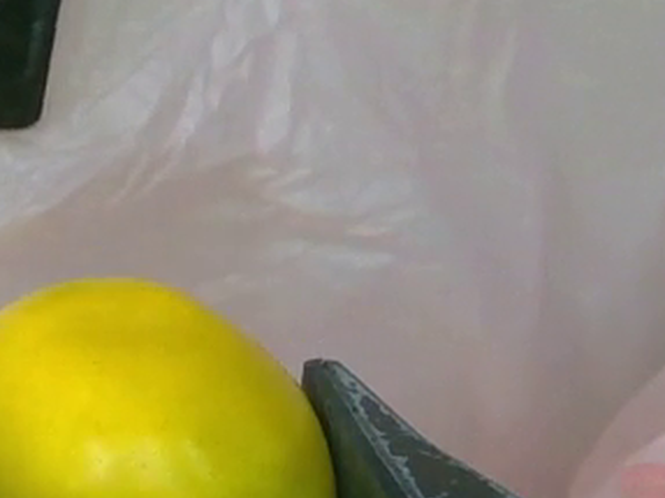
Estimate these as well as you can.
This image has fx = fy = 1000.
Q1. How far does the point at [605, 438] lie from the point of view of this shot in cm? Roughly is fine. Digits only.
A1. 23

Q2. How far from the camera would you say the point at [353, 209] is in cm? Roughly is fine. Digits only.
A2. 22

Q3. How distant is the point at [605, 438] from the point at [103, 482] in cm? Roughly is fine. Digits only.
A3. 15

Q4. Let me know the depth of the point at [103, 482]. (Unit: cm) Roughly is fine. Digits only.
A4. 11

